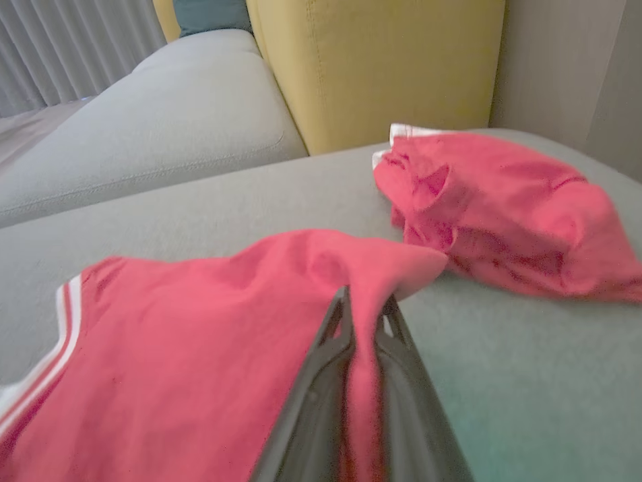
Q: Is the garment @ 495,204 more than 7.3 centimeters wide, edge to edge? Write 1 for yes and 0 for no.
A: 1
